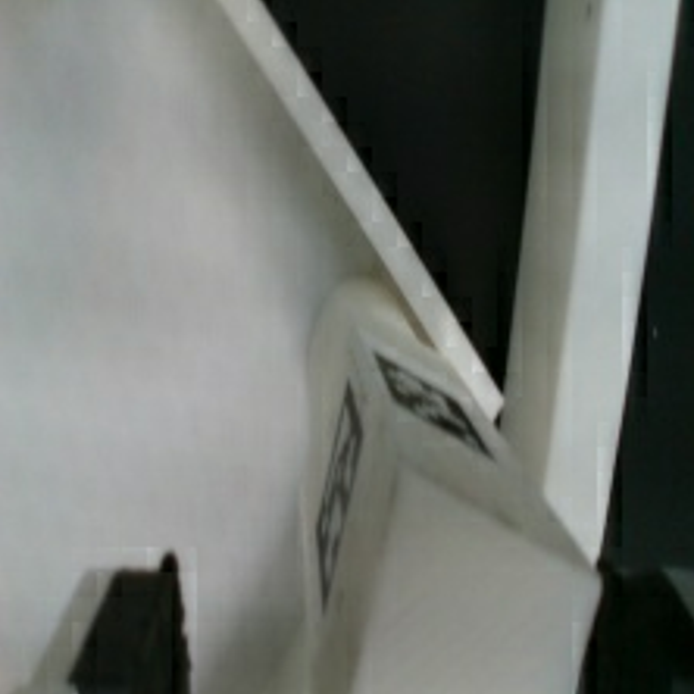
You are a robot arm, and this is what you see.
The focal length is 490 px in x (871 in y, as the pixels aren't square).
Query: Kindly provide the distance between the spot at pixel (x=673, y=420) and the spot at pixel (x=558, y=595). I need it in centimeters. Round it.
Result: It's about 14 centimeters.
Query: Give the depth of the spot at pixel (x=286, y=514) relative to the camera. I need it in centimeters. Round it.
Result: The spot at pixel (x=286, y=514) sits about 16 centimeters away.
Query: Distance of the spot at pixel (x=558, y=595) from the lens, in centimeters? Round it.
Result: Estimated at 7 centimeters.
Query: I need to know which is nearer the camera, the spot at pixel (x=60, y=151) or the spot at pixel (x=673, y=420).
Result: Looks like the spot at pixel (x=60, y=151).
Query: Distance of the spot at pixel (x=114, y=317) from the lens, in centimeters? Round it.
Result: Its depth is about 14 centimeters.
Query: the depth at the spot at pixel (x=579, y=361), in centimeters? Round it.
Result: About 13 centimeters.
Query: Depth estimate for the spot at pixel (x=548, y=73), please. I need it in centimeters. Round it.
Result: Roughly 14 centimeters from the viewpoint.
Query: The spot at pixel (x=548, y=73) to the spot at pixel (x=114, y=317), how far, in centimeters? Round it.
Result: About 13 centimeters, straight-line.
